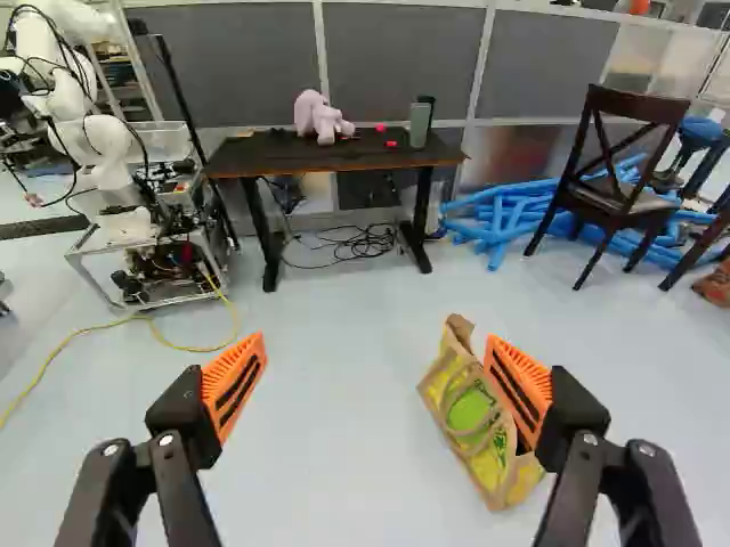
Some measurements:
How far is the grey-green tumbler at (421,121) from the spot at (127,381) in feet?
5.3

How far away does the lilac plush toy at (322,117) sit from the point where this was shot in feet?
4.2

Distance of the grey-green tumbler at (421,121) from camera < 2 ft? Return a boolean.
false

